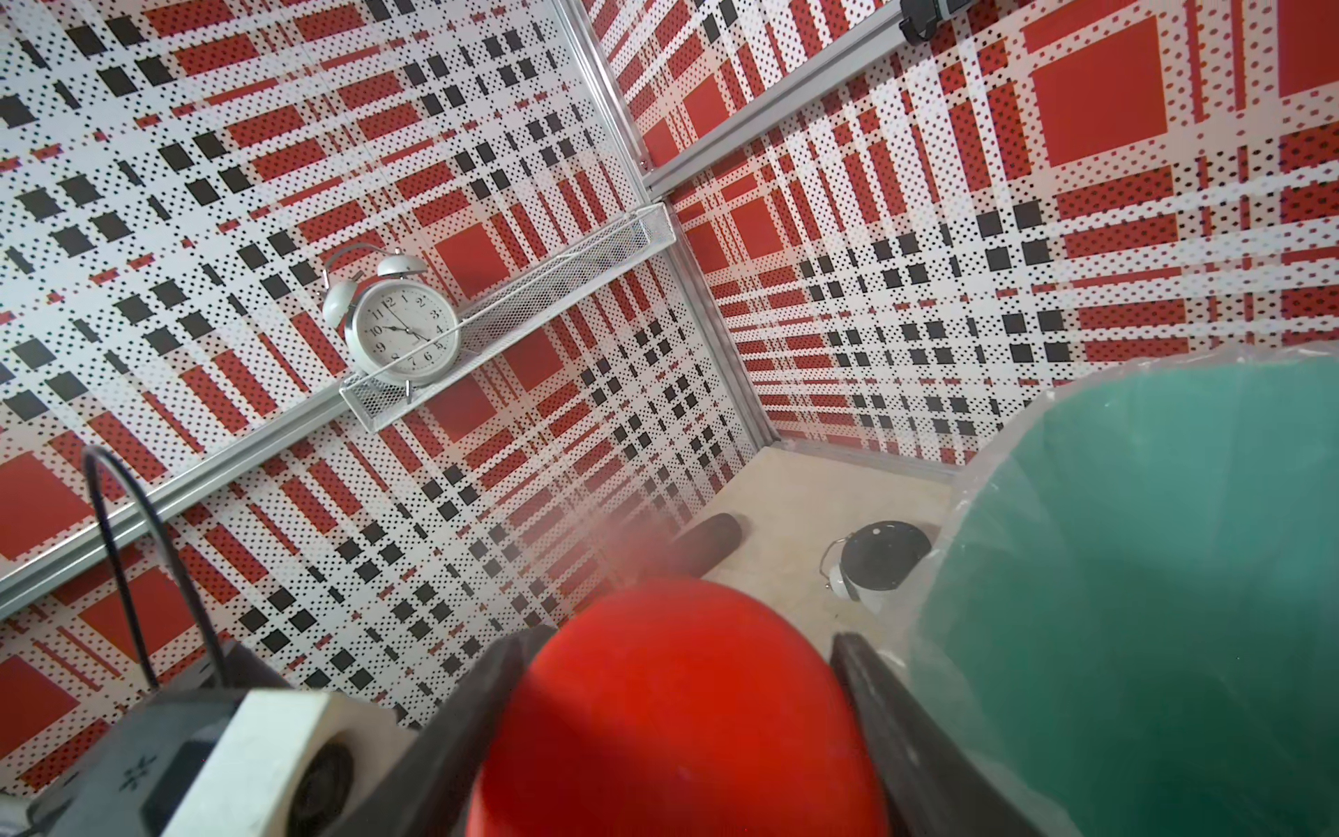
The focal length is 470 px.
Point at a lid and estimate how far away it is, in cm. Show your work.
Location: (881, 553)
Opposite edges: (853, 584), (908, 523)
Apparent size = √((908 - 853)² + (584 - 523)²) = 82 px
Actual size ≈ 8.5 cm
Distance = focal length · actual size / apparent size = 470 · 8.5 / 82 = 48.7 cm
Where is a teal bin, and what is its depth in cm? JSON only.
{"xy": [1113, 643], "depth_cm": 23.6}
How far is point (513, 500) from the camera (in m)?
0.687
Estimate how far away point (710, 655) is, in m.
0.078
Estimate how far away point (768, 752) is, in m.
0.068
